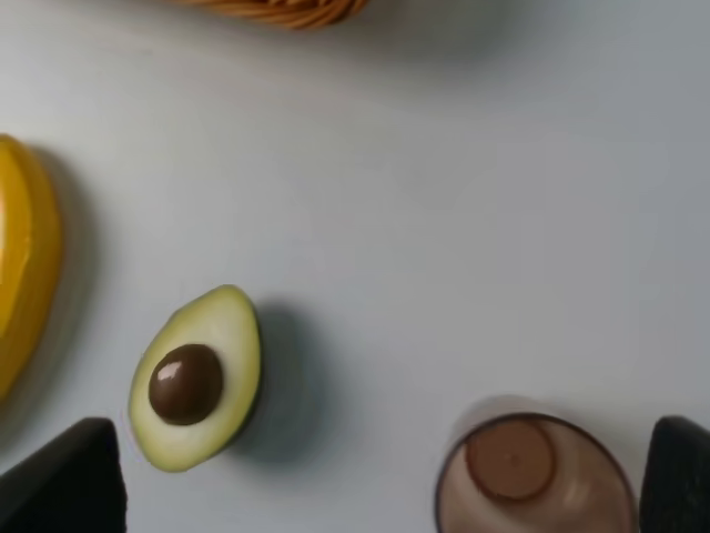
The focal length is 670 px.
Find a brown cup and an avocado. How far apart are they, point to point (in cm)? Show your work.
Brown cup: at (524, 471), depth ≈ 23.6 cm
Avocado: at (198, 372), depth ≈ 30.2 cm
Gap in the image plane ≈ 13.2 cm
Depth gap = 30.2 - 23.6 = 6.6 cm
Straight-line distance = √(gap in the image plane² + depth gap²) = √(13.2² + 6.6²) = 14.8 cm
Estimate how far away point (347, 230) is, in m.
0.352
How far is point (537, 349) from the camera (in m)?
0.332
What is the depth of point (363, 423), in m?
0.340
